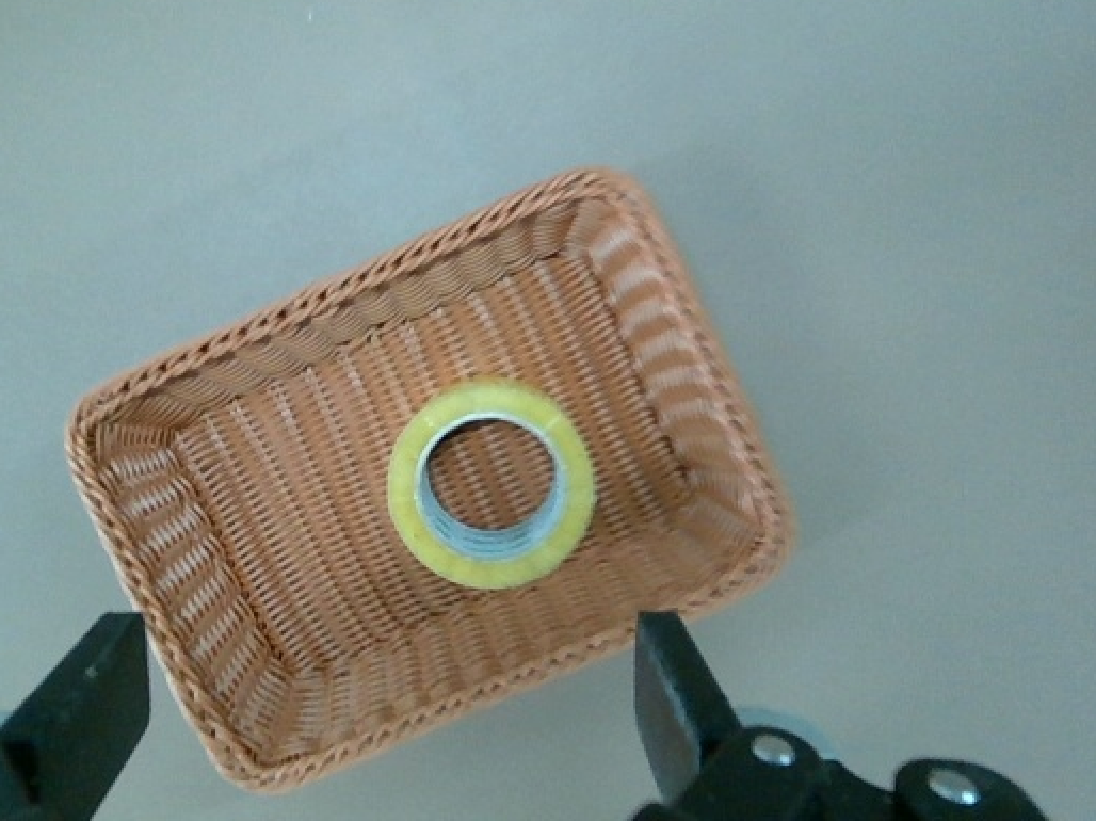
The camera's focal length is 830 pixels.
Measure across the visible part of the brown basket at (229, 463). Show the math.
True span ~ 23.5 cm
Edge pixels: (336, 277), (521, 687)
Span in the image = sqrt((521 - 336)**2 + (687 - 277)**2) = 450 px
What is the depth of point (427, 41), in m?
0.488
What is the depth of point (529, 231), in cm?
45.0
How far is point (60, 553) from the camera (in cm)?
50.3
